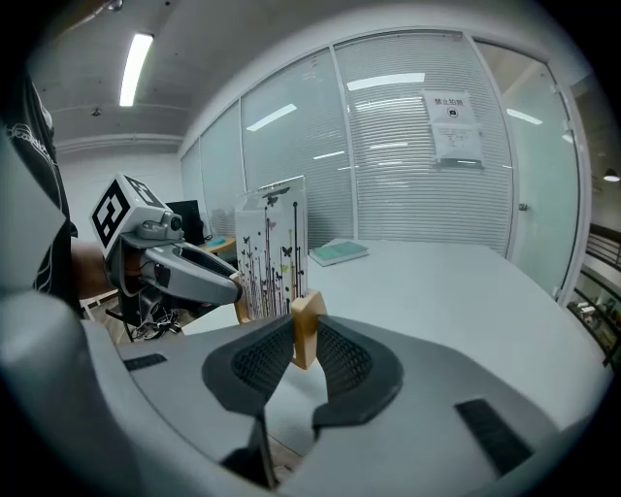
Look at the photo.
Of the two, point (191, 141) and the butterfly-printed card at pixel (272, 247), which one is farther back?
Point (191, 141) sits farther back.
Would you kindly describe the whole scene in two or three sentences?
This is a fisheye view of an indoor office-like room with a white table, glass partitions with blinds, and a ceiling light. A gripper is in the foreground, and a second one with a black-and-white marker cube is on the left, near a person in dark clothing. A white panel with a butterfly pattern and a green book-like item are on the table.
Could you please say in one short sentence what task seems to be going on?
Two hand-held grippers seem to be handling wooden pieces next to an upright decorated panel on a white table.
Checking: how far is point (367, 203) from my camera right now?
Somewhere near 92.1 cm.
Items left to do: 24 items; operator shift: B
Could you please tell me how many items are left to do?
24 items
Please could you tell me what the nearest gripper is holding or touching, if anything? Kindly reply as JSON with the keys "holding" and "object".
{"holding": true, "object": "light wooden piece"}
